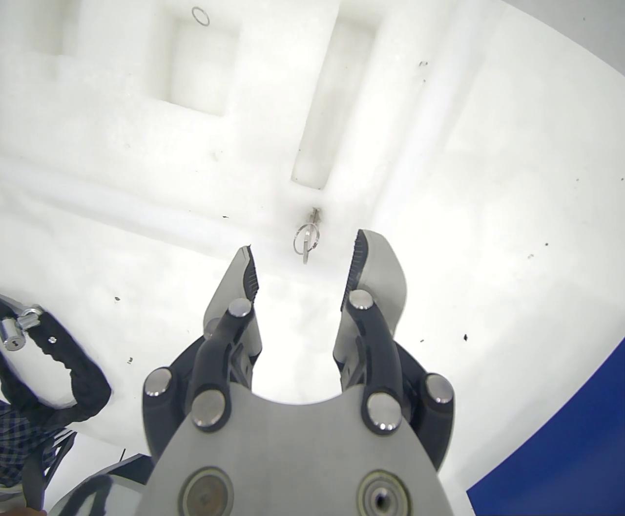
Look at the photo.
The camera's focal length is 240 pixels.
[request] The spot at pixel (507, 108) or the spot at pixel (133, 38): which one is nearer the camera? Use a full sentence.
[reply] Looking at the spot at pixel (507, 108) and the spot at pixel (133, 38), the camera sits closer to the spot at pixel (133, 38).
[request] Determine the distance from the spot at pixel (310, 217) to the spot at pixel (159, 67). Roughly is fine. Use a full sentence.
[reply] The estimated distance from the spot at pixel (159, 67) to the spot at pixel (310, 217) is 0.12 metres.
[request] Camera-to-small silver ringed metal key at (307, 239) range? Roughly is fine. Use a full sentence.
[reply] Looking through the camera, the small silver ringed metal key at (307, 239) is about 0.16 metres away.
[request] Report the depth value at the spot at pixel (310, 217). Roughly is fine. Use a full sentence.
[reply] From the lens, the spot at pixel (310, 217) is about 0.15 metres away.
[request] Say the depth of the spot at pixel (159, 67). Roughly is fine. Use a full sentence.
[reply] The distance from the camera to the spot at pixel (159, 67) comes out to 0.13 metres.
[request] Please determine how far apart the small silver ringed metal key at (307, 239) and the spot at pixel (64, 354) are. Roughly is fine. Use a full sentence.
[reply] A straight line from the small silver ringed metal key at (307, 239) to the spot at pixel (64, 354) would be 0.31 metres long.
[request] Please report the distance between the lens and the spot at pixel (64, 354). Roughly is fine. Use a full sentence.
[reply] Judging by eye, the spot at pixel (64, 354) is 0.24 metres from the camera.
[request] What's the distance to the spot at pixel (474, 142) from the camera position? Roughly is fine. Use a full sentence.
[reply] The photo places the spot at pixel (474, 142) at a depth of 0.16 metres.
